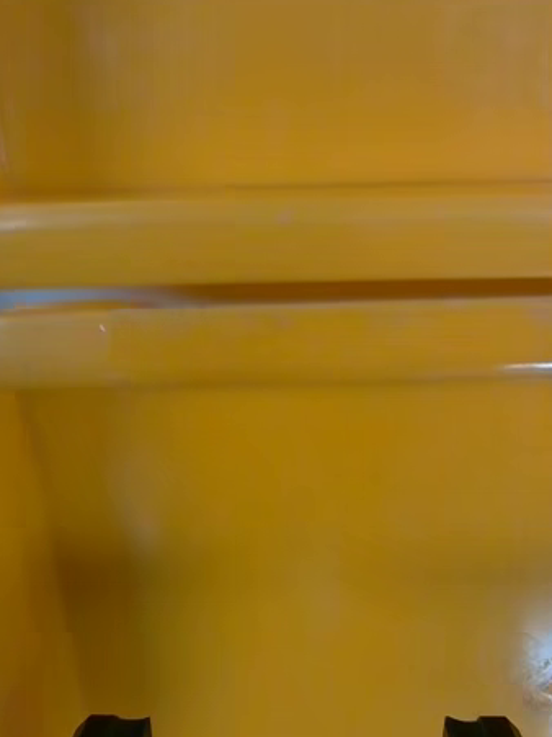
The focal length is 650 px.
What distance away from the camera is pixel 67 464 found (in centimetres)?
20.0

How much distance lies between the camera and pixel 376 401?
190 mm

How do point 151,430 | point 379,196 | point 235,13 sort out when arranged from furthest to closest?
point 151,430, point 235,13, point 379,196

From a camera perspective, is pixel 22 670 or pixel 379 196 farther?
pixel 22 670

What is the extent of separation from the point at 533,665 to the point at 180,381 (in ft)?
0.540

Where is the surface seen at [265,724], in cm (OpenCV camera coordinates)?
(-0.4, 12.5, 21.6)

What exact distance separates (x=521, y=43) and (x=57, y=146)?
0.407ft

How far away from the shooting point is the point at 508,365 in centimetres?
11.9

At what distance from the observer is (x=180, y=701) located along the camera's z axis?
216mm

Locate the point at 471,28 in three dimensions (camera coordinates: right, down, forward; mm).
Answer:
(50, -86, 168)

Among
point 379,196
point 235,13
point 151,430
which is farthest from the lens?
point 151,430

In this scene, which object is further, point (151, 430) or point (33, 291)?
point (151, 430)

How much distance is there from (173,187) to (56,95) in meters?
0.038

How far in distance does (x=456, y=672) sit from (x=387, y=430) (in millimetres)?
90

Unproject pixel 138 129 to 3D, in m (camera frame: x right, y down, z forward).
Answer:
(-0.037, -0.063, 0.178)

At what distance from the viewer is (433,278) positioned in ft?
0.383

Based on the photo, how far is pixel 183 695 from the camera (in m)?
0.215

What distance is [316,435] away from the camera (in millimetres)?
193

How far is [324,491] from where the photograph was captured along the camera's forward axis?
197 millimetres

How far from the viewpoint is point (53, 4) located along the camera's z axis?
0.173 meters

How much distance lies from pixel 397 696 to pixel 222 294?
6.43 inches

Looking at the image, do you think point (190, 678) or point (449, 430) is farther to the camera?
point (190, 678)

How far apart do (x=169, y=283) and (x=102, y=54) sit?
89mm
